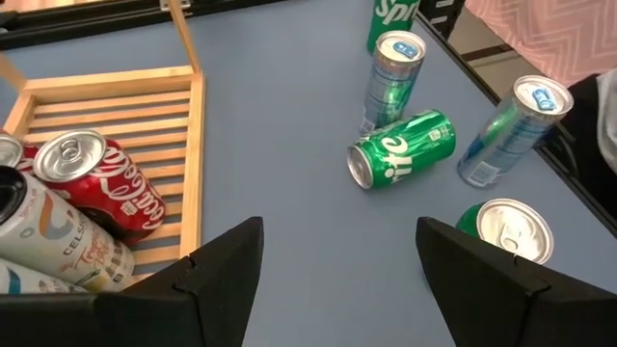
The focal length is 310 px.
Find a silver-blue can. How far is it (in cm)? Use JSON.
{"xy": [536, 104], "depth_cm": 28.7}
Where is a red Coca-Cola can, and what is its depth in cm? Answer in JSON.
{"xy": [84, 167], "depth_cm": 25.3}
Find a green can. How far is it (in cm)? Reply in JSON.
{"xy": [406, 146], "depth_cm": 34.9}
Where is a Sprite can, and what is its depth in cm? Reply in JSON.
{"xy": [499, 221], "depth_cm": 23.3}
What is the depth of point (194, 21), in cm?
59.1
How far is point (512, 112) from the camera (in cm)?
29.9
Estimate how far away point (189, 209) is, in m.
0.353
